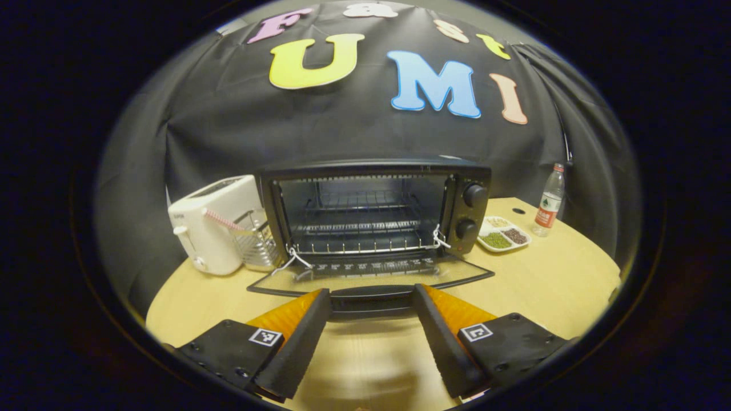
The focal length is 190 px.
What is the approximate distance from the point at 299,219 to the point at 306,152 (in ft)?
0.938

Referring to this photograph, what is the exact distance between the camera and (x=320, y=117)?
1.577 ft

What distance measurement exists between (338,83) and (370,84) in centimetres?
10.2

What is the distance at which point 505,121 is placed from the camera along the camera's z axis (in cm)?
50.9

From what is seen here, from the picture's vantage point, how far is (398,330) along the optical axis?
19.0cm

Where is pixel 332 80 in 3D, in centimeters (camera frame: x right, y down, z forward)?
(-10.5, -46.4, 43.1)

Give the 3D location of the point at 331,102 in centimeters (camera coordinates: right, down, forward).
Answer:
(-10.4, -37.5, 46.5)

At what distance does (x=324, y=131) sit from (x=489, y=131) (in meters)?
0.616

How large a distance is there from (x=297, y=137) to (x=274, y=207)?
0.353m

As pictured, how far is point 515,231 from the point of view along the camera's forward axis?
0.366m

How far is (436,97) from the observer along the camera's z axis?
48.1 cm

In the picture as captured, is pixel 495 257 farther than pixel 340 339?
Yes

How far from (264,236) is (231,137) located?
0.460m

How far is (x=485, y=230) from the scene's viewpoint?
0.387 m

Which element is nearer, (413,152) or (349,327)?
(349,327)

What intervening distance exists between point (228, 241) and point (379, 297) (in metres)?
0.305

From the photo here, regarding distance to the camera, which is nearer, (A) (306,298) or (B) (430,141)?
(A) (306,298)

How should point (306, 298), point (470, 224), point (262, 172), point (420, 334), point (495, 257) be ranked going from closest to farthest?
point (306, 298) → point (420, 334) → point (262, 172) → point (470, 224) → point (495, 257)

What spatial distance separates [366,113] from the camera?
19.39 inches

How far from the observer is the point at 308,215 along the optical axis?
40.9 centimetres

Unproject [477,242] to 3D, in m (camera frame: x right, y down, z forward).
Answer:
(0.267, 0.089, 0.369)

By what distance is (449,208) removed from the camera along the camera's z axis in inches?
10.64

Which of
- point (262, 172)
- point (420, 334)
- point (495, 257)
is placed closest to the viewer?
point (420, 334)
